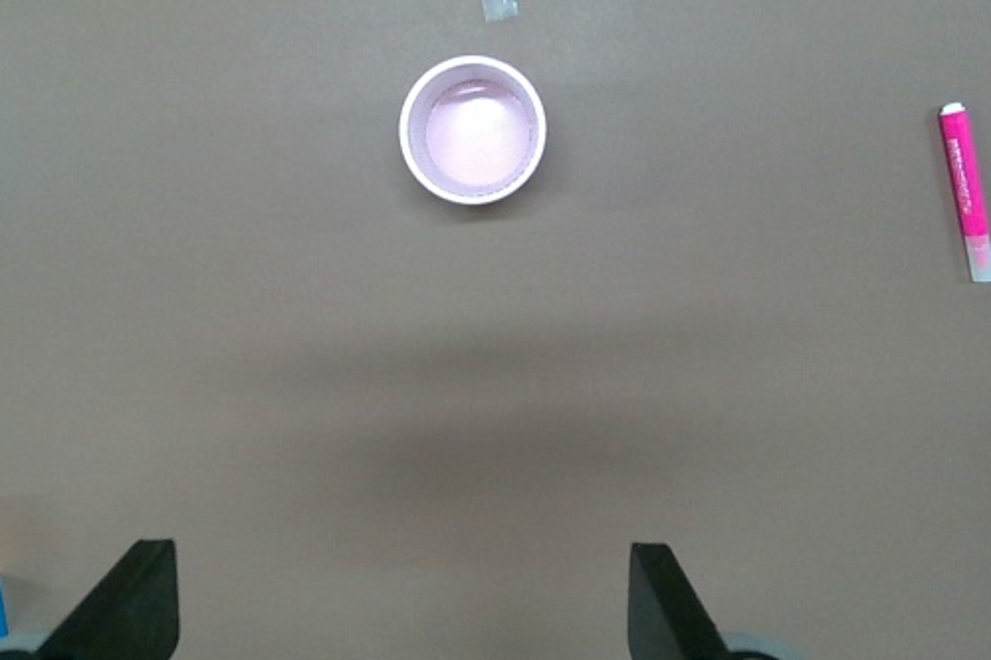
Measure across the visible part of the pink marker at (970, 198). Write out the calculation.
Real span ≈ 13.3 cm
Edges: (951, 103), (987, 282)
Span in pixels = √((987 - 951)² + (282 - 103)²) = 183 px
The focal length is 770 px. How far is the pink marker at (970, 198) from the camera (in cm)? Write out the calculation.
Depth = focal length × real span / span in pixels = 770 × 13.3 / 183 = 56.0 cm
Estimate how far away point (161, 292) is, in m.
0.594
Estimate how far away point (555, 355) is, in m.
0.585
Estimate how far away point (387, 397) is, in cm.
59.6
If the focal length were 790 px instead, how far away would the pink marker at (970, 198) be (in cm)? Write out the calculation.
Depth = focal length × real span / span in pixels = 790 × 13.3 / 183 = 57.4 cm
